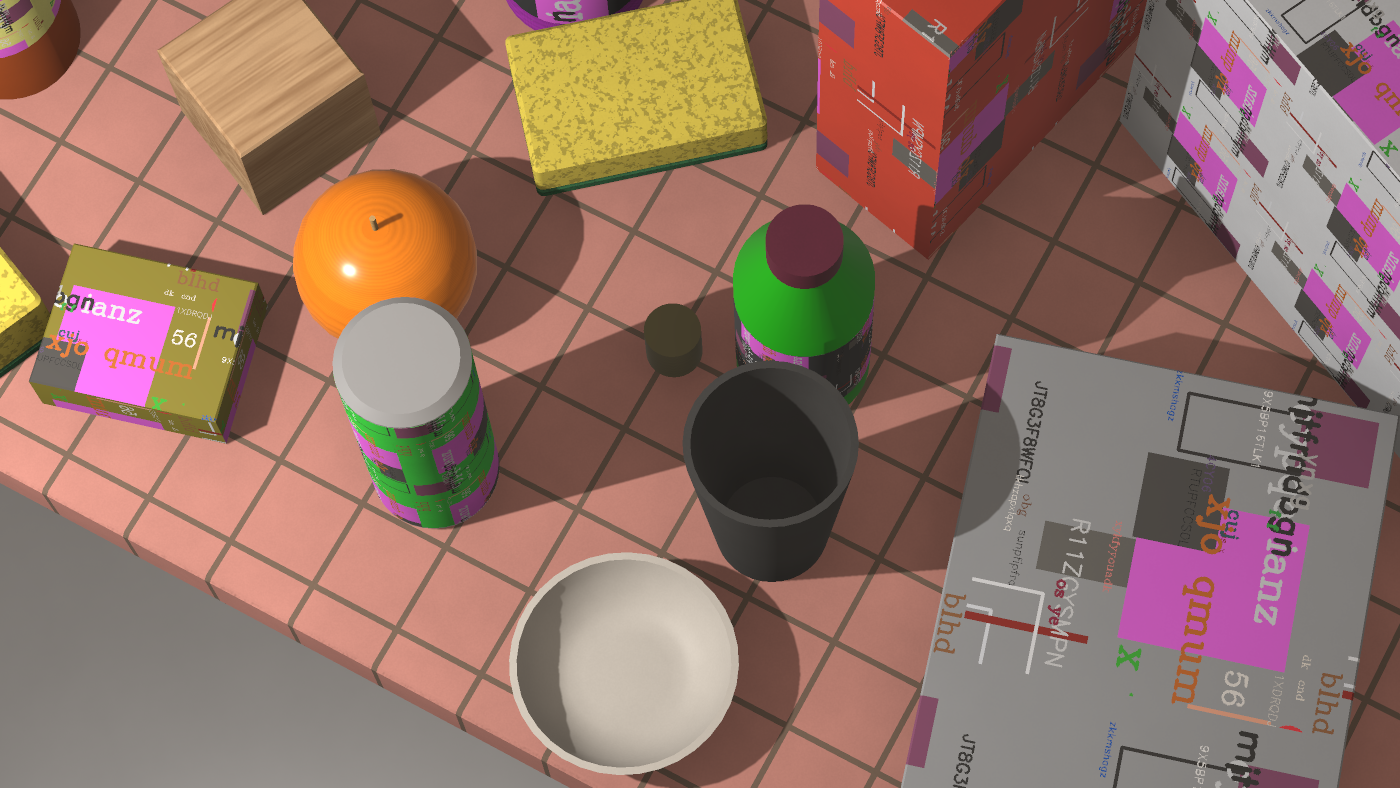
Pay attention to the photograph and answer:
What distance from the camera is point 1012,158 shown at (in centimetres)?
137.9

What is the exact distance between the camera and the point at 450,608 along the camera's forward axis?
1334mm

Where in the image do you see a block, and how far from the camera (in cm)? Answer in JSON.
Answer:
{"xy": [270, 95], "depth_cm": 134.7}

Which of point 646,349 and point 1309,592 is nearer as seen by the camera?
point 1309,592

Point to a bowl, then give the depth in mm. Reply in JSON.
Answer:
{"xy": [623, 663], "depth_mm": 1320}

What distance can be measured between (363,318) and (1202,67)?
0.34 meters

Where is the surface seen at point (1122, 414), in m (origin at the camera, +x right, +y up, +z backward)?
(0.168, -0.008, -1.293)

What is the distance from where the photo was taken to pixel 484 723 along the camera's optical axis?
131.8 cm

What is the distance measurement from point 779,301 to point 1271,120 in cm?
20.2

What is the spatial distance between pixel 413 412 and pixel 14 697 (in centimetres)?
105.9

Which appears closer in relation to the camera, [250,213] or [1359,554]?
[1359,554]

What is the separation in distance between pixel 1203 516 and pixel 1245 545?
0.02 m

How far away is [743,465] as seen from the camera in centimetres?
132.8

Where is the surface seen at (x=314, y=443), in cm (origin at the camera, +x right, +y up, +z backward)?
(-16.1, -2.1, -136.0)

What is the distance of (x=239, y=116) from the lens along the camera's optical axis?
1344 millimetres

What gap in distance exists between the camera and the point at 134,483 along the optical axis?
1356mm

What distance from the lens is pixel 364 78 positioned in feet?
4.44

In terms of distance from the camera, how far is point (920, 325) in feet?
4.50
